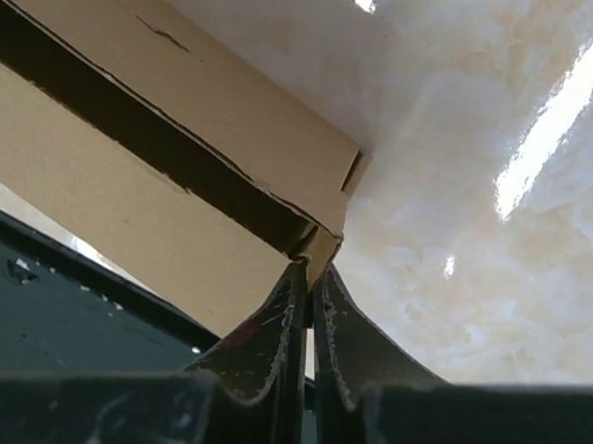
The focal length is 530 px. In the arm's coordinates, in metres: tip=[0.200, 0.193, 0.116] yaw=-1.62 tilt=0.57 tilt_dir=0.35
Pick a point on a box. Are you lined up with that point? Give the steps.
Box: at (37, 58)
Where the gripper would land: (370, 163)
Error right in the picture ≈ -0.088 m
Error up in the picture ≈ 0.054 m
Picture right, in the arm's axes = (cos(yaw), sin(yaw)) = (cos(-1.62), sin(-1.62)) = (-0.049, -0.999)
Picture up, in the arm's axes = (-sin(yaw), cos(yaw)) = (0.999, -0.049)
Move = error right · picture right + error up · picture up = -0.088 · (-0.049, -0.999) + 0.054 · (0.999, -0.049) = (0.058, 0.085) m
Goal = tip + move = (0.200, 0.193) + (0.058, 0.085) = (0.258, 0.278) m
Length of the move = √(0.058² + 0.085²) = 0.103 m
Lined up (within 0.02 m)? 0.103 ≥ 0.02, so no
